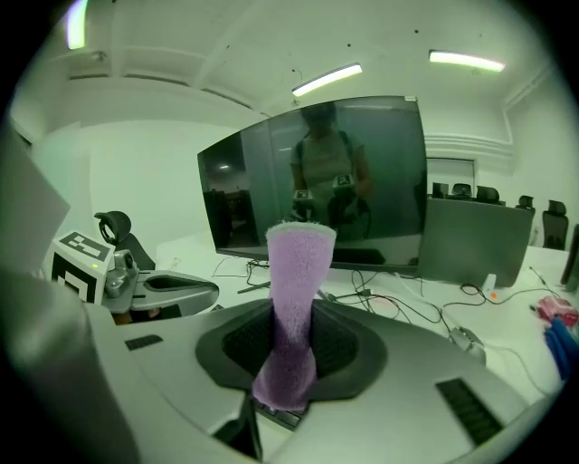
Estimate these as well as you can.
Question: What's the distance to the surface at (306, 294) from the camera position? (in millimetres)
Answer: 90 millimetres from the camera.

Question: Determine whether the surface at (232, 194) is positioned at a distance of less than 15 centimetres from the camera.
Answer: Nope

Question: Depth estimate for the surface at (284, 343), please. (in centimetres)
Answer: 8.4 centimetres or so.

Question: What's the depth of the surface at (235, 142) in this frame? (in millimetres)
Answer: The depth is 310 millimetres.

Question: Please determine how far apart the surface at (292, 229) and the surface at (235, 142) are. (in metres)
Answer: 0.346 metres or so.

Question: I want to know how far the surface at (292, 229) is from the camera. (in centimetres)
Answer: I'd estimate 10.4 centimetres.

